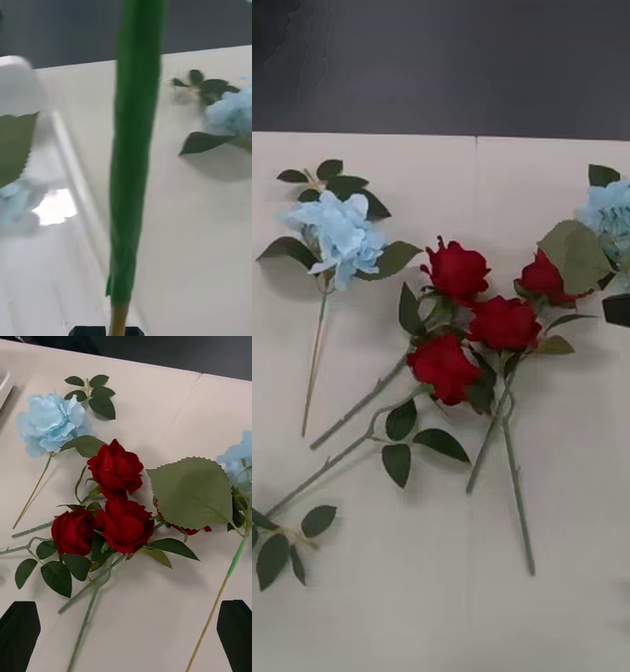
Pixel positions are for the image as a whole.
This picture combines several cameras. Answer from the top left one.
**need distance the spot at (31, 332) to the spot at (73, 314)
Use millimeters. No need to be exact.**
47

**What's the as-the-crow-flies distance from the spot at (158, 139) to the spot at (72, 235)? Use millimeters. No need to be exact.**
191

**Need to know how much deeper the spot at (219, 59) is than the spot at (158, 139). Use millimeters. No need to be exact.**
107

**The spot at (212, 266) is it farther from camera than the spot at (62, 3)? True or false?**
false

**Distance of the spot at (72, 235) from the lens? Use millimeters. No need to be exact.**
368

